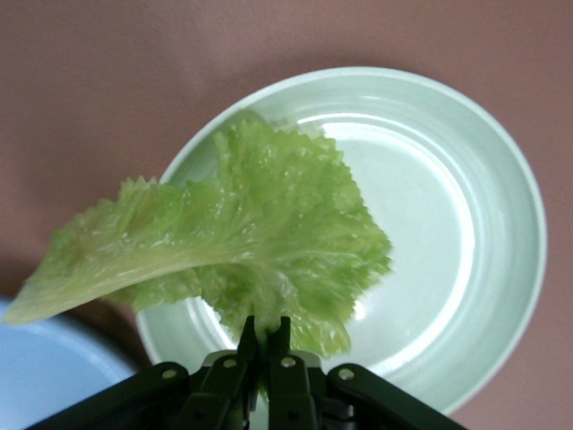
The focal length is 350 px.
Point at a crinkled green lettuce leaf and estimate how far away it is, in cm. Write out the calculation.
Location: (273, 237)
Opposite edges: (76, 215), (388, 248)
Span in pixels = sqrt((388 - 76)**2 + (248 - 215)**2) = 314 px
Physical span ~ 14.1 cm
Distance from the camera = focal length * physical span / span in pixels = 350 * 14.1 / 314 = 15.7 cm
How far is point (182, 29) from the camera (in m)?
0.155
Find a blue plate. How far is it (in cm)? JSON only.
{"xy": [56, 363], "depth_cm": 18.3}
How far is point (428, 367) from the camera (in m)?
0.198
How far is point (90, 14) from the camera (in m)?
0.150
